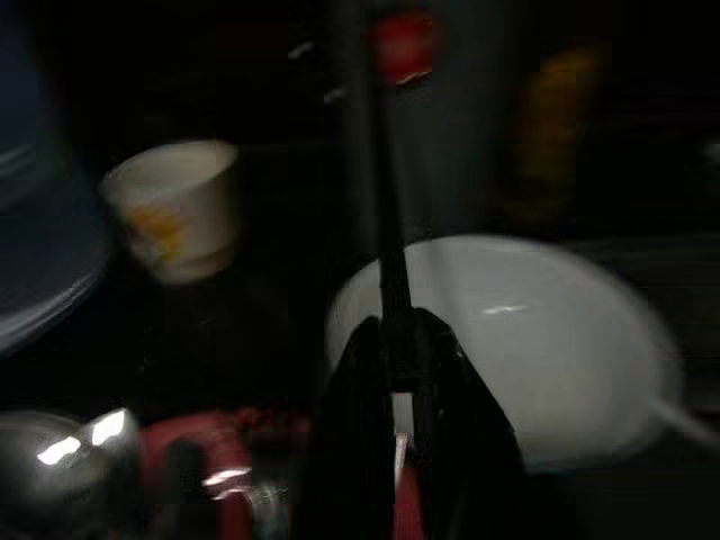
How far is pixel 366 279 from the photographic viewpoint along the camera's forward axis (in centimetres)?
27.0

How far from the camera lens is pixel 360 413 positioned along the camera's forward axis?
0.073 meters

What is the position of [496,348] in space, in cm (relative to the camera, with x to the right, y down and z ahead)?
(8.1, 5.1, 28.0)

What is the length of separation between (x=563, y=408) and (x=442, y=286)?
10.0 cm

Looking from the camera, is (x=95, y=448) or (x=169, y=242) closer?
(x=95, y=448)

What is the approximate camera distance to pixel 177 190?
12.83 inches

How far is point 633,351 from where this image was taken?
0.225 metres

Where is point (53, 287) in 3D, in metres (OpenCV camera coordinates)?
(-0.223, 0.018, 0.336)

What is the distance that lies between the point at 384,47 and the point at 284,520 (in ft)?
0.861

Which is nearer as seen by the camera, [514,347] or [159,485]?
[159,485]

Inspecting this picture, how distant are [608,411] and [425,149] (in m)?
0.203

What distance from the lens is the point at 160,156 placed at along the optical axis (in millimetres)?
359

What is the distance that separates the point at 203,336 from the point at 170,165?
5.33 inches

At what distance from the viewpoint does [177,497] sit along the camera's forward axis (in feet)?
0.628

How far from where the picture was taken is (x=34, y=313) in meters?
0.326

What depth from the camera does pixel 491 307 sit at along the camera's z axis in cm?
29.3

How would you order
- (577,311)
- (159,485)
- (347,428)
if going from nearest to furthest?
1. (347,428)
2. (159,485)
3. (577,311)

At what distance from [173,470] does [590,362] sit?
0.207 metres

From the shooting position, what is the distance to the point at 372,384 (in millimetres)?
79

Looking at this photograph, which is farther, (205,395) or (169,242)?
(169,242)

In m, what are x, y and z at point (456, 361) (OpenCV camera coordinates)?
(0.017, 0.017, 0.083)

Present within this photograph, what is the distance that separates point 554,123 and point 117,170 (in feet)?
1.131

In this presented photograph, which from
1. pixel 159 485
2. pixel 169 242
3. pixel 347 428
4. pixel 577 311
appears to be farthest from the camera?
pixel 169 242
